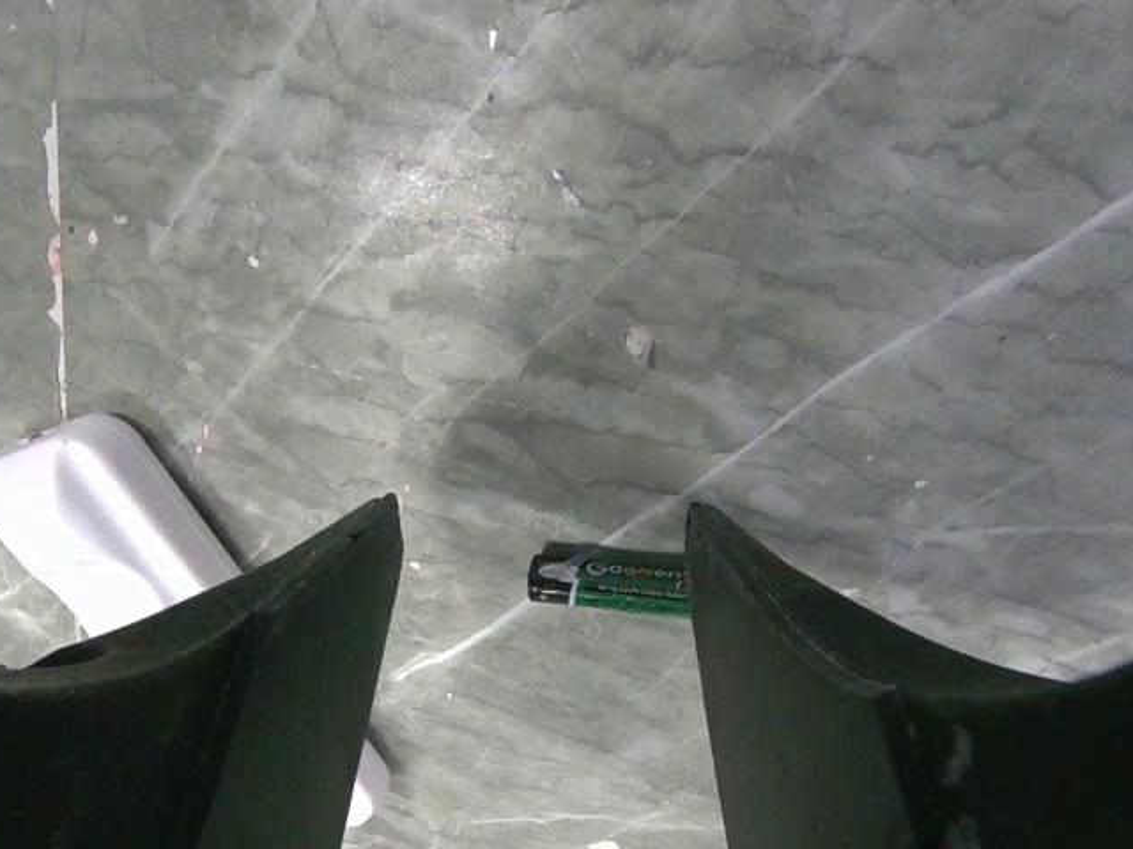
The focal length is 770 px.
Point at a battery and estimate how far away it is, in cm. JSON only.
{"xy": [585, 575], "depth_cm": 15.9}
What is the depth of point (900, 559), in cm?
14.5
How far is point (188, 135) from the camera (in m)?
0.14
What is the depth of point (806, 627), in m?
0.09
